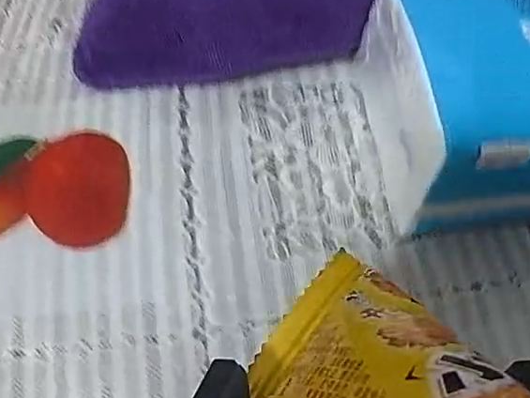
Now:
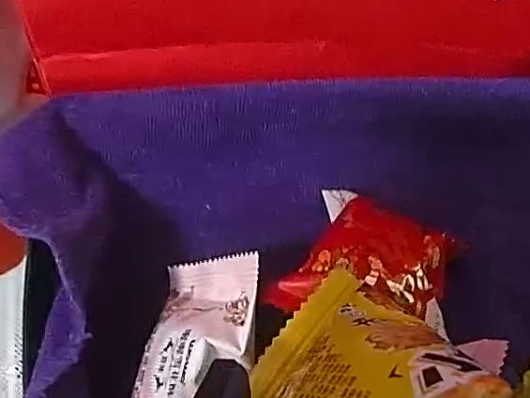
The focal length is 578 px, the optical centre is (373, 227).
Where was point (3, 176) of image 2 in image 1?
out of view
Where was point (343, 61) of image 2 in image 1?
out of view
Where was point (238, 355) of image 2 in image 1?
out of view
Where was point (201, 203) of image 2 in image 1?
out of view
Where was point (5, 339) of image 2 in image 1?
out of view
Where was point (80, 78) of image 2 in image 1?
out of view
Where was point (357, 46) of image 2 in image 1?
out of view
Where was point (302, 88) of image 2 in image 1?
out of view
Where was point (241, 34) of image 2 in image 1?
out of view
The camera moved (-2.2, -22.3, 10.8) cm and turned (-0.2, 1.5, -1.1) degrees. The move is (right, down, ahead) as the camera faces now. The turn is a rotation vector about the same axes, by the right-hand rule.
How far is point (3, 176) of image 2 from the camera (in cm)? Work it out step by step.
Match in image 1: out of view, so can't triangulate
Estimated depth ≈ 14.9 cm
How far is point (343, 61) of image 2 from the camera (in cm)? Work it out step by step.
Match in image 1: out of view, so can't triangulate
Estimated depth ≈ 19.6 cm
